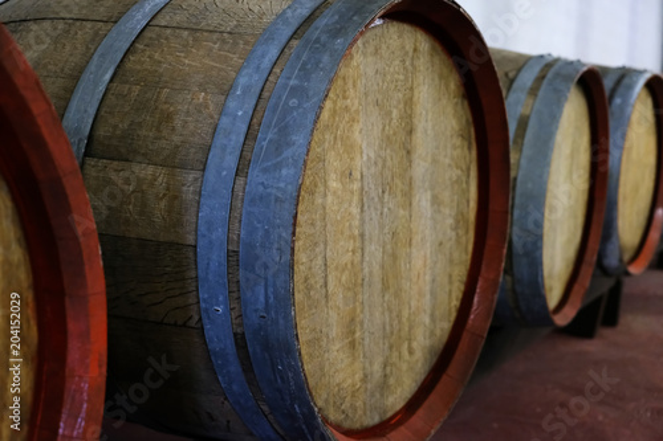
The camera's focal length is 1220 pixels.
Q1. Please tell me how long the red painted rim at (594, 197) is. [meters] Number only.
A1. 0.58

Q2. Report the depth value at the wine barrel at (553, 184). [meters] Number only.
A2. 2.59

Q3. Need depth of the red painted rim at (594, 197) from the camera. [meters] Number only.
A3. 2.82

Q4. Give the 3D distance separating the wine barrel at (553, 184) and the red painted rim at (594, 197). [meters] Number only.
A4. 0.27

